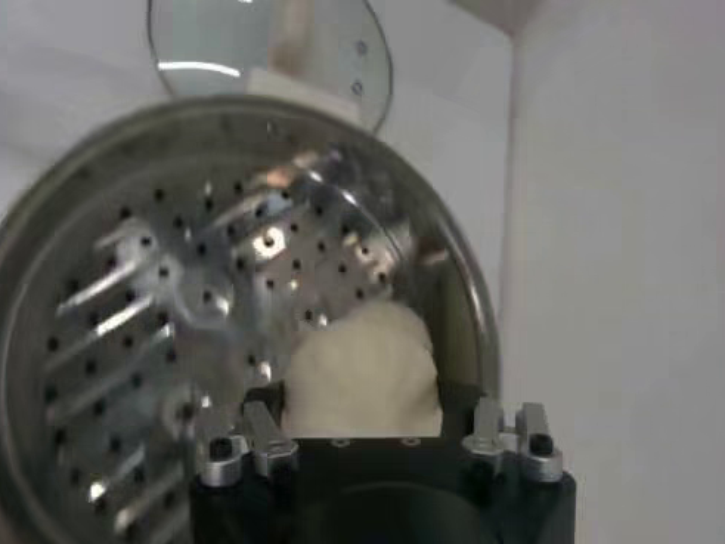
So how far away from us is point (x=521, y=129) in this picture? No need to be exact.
69 cm
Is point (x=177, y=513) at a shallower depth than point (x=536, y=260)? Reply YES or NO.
YES
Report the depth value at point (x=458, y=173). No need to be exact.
63 cm
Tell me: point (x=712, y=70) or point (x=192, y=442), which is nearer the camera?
point (x=192, y=442)
